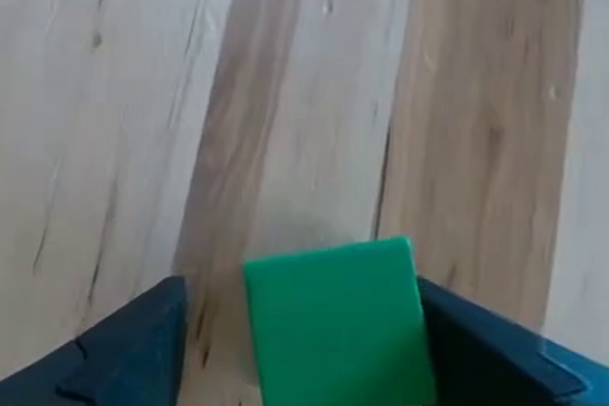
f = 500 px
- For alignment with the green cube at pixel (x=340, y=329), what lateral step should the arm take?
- right 0.5 centimeters
